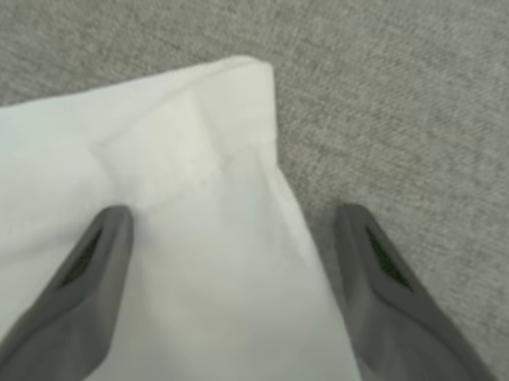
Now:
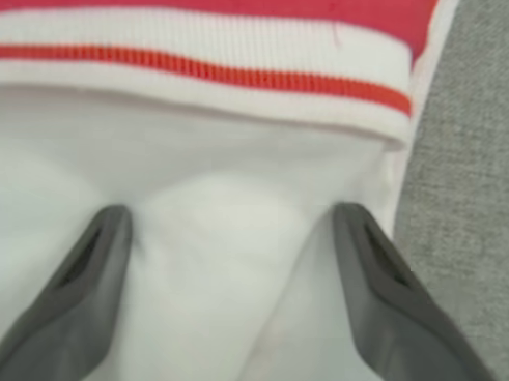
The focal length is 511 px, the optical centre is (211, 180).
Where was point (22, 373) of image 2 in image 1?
on the gripper
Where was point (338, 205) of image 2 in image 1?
moved
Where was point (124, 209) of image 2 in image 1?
moved
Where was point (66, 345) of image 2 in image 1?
on the gripper
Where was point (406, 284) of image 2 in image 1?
on the gripper
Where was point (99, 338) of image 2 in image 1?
on the gripper
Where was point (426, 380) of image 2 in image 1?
on the gripper
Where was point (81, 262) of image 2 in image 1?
on the gripper
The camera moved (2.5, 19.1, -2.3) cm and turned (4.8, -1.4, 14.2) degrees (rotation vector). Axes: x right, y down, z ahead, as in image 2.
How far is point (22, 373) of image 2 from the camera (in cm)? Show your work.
In image 1: it moves with the camera, so can't triangulate
Estimated depth ≈ 6.7 cm
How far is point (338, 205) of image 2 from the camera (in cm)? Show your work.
In image 1: it moved, so can't triangulate
Estimated depth ≈ 9.7 cm
